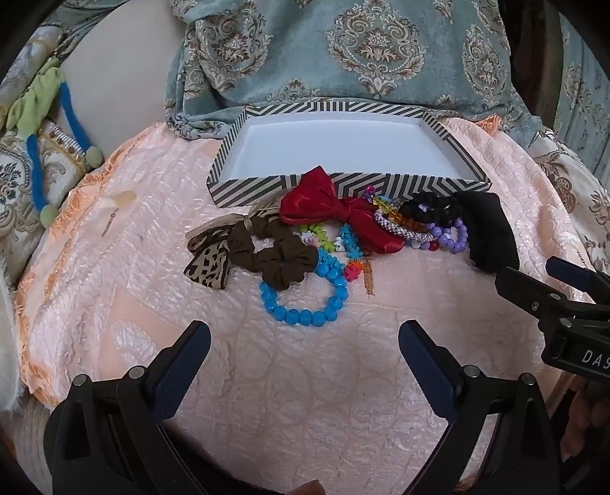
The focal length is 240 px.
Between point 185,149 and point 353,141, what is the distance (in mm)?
302

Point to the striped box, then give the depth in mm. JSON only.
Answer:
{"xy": [252, 187], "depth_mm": 221}

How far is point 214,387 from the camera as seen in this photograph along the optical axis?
0.134 m

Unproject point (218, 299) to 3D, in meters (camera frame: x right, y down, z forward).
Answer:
(-0.069, 0.035, 0.175)

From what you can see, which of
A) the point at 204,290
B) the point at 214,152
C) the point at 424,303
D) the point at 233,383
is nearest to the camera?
the point at 233,383

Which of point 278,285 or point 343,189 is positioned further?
point 343,189

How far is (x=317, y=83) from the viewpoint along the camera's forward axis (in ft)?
1.231

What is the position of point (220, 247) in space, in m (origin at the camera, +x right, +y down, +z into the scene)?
(-0.072, -0.007, 0.189)

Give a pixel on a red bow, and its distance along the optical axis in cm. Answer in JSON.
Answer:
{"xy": [336, 213], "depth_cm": 19.5}

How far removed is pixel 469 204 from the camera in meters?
0.199

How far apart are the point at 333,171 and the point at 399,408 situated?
0.255m

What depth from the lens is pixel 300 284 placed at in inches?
7.17

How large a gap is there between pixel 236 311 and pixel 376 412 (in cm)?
12.3

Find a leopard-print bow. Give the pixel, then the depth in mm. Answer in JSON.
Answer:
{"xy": [208, 259], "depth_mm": 187}

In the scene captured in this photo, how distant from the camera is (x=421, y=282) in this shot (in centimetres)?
17.3

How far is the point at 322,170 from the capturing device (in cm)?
20.2

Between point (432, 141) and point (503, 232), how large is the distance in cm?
24.4

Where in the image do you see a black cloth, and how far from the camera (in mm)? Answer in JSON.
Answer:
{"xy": [488, 232], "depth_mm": 169}

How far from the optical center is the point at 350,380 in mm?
133

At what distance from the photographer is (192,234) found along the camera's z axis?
0.677ft

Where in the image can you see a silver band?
(400,229)

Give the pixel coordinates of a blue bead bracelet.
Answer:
(305, 305)
